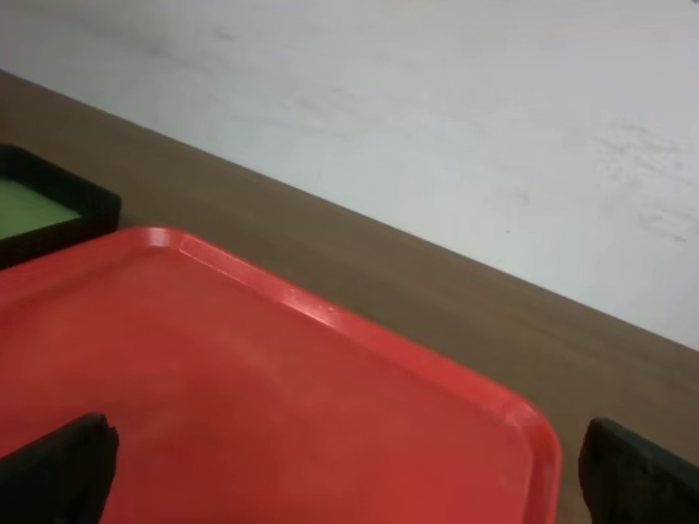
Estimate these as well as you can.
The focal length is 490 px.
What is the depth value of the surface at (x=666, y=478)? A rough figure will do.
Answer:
approx. 7 cm
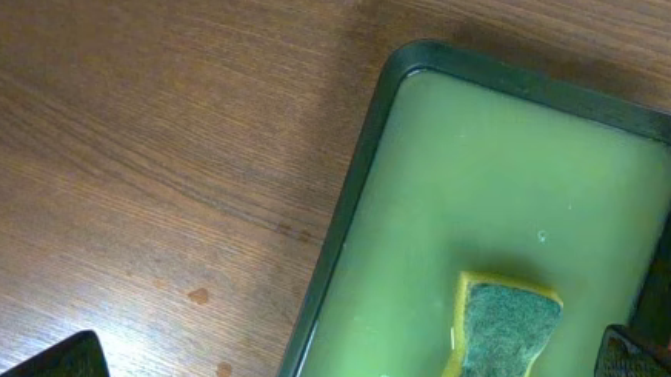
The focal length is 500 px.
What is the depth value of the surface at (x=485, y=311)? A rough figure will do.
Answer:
approx. 28 cm
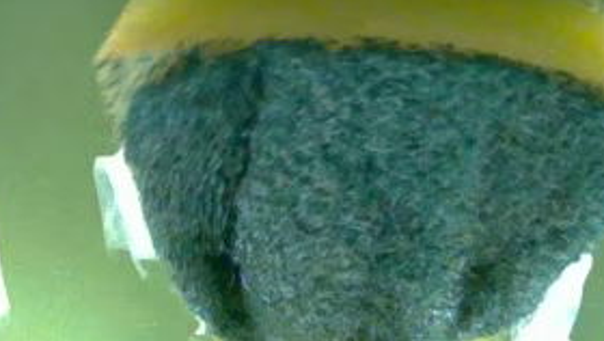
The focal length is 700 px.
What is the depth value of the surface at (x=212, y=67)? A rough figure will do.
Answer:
approx. 7 cm
